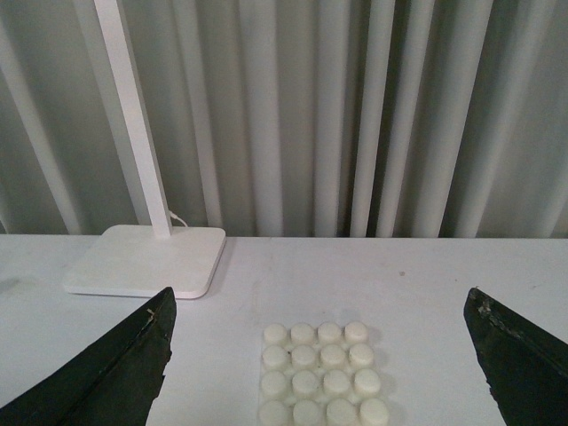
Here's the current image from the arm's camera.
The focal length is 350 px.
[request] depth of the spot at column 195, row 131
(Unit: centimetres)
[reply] Approx. 56cm
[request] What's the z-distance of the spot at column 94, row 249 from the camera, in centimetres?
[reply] Approx. 55cm
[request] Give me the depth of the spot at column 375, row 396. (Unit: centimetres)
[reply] Approx. 35cm
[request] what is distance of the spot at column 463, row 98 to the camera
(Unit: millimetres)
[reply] Approx. 482mm
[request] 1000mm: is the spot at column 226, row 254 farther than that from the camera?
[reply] No
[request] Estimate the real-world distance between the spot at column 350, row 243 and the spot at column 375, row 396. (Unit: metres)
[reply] Approx. 0.28m
